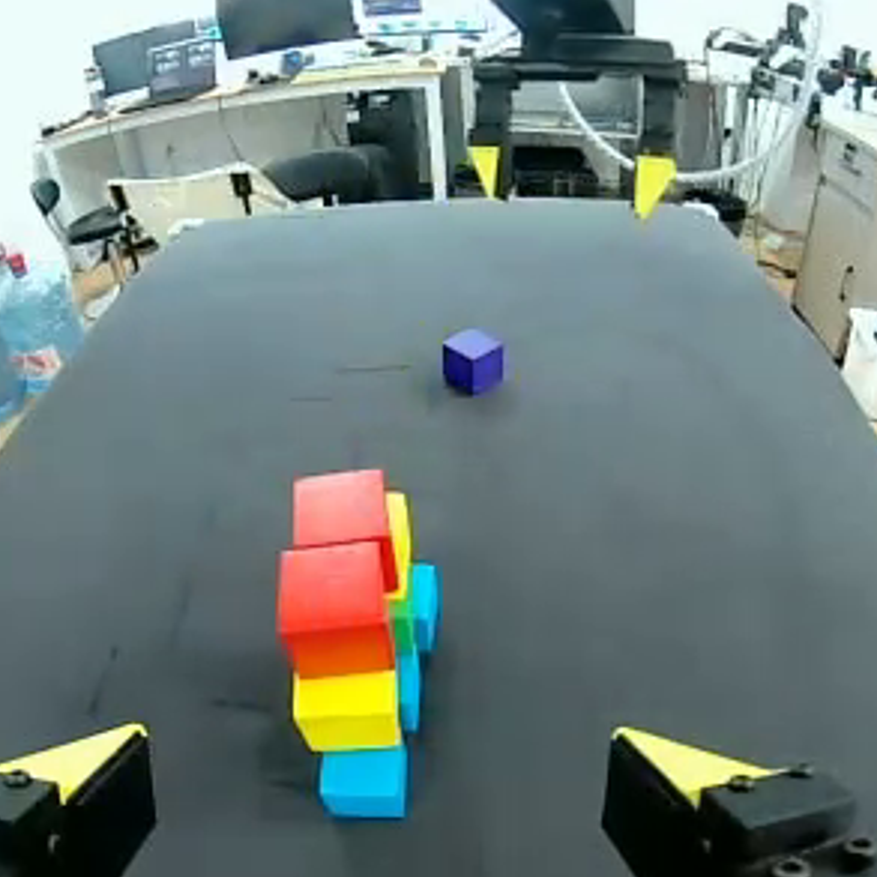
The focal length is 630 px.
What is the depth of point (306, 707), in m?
0.19
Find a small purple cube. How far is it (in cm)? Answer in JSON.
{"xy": [471, 357], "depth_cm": 40.6}
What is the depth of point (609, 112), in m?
2.27
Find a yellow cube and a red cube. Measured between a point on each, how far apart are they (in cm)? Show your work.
Yellow cube: pixel (351, 710), depth: about 18.5 cm
Red cube: pixel (330, 621), depth: about 17.6 cm
Difference in the image plane: about 3.0 cm
Depth difference = 18.5 - 17.6 = 0.9 cm
Distance = sqrt(difference in the image plane^2 + depth difference^2) = sqrt(3.0^2 + 0.9^2) = 3.1 cm
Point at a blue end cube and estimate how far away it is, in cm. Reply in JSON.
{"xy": [363, 785], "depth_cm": 22.3}
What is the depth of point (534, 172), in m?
2.31
